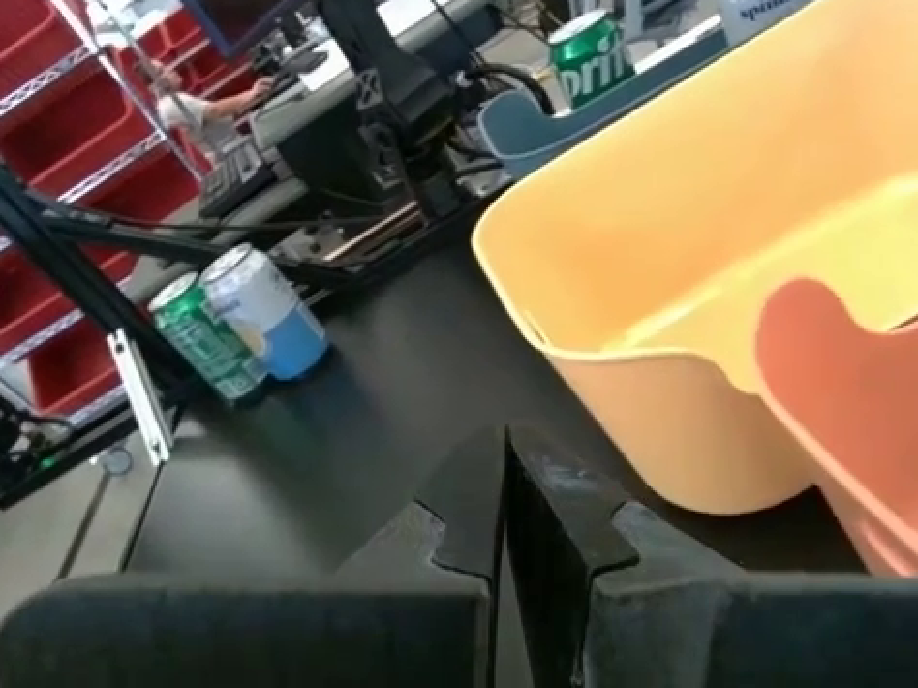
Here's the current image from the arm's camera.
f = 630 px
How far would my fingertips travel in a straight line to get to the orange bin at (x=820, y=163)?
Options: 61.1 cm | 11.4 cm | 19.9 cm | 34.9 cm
34.9 cm
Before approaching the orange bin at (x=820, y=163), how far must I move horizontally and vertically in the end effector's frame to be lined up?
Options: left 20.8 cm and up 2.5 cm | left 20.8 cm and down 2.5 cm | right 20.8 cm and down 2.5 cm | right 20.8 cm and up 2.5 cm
right 20.8 cm and up 2.5 cm
